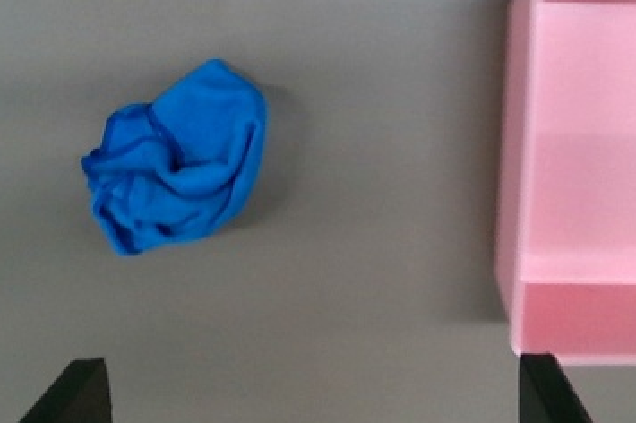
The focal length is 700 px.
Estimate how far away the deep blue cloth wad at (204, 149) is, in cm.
48.6
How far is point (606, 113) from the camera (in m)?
0.50
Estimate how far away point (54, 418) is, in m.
0.12
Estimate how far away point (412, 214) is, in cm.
52.2
